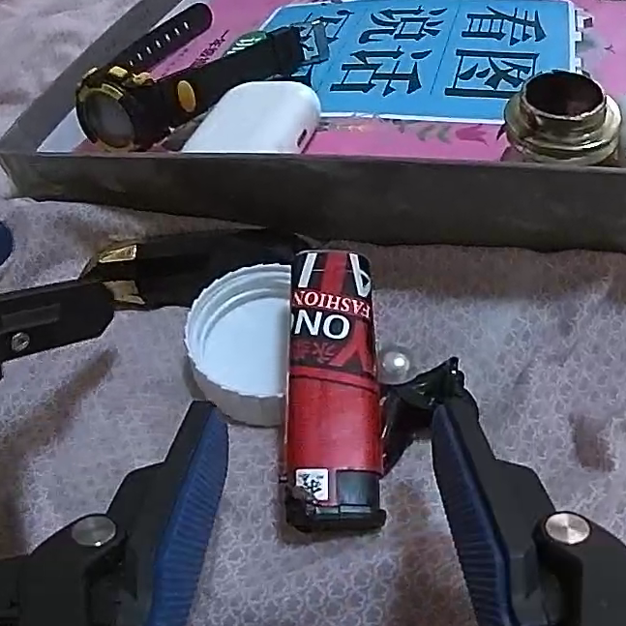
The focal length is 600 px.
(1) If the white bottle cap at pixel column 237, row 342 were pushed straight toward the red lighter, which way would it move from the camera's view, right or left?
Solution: right
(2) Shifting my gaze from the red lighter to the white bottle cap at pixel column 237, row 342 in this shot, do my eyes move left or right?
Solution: left
